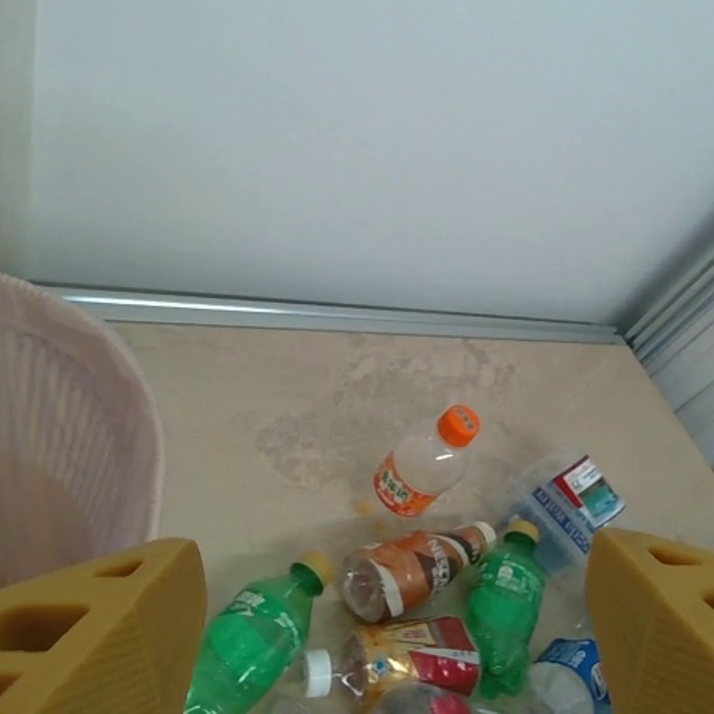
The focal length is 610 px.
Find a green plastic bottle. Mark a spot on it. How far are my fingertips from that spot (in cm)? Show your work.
Where the fingertips would meet: at (390, 558), depth ≈ 9.4 cm
Green plastic bottle: at (252, 643), depth ≈ 40.4 cm
Forward = object depth − fingertip depth = 40.4 − 9.4 = 31.0 cm
Right of the fingertips ≈ -9.0 cm
Down from the fingertips ≈ 17.1 cm
Distance = √(forward² + right² + down²) = √(31.0² + (-9.0)² + 17.1²) = 36.5 cm
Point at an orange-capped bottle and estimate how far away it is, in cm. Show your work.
Pixel: (427, 461)
Edge pixels: (406, 436), (453, 483)
Size in the image = √((453 − 406)² + (483 − 436)²) = 66 px
Physical size ≈ 5.5 cm
Distance from the camera = focal length × physical size / size in the image = 610 × 5.5 / 66 = 50.8 cm
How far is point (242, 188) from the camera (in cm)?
64.7
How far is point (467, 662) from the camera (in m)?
0.450
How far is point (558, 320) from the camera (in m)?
1.035
